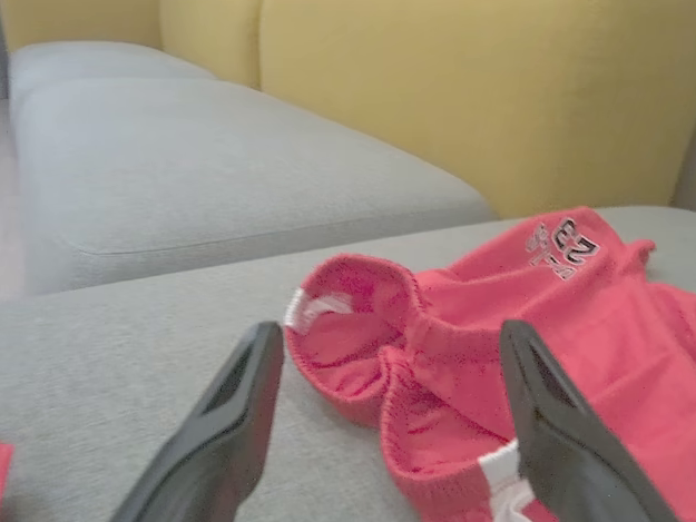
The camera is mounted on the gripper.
* **which nearer the spot at pixel <522, 95> vs the spot at pixel <54, 12>:** The spot at pixel <522, 95>
* **the spot at pixel <575, 431> range from camera:** 7.8 centimeters
* **farther target (the spot at pixel <657, 259>, the spot at pixel <138, 323>):** The spot at pixel <657, 259>
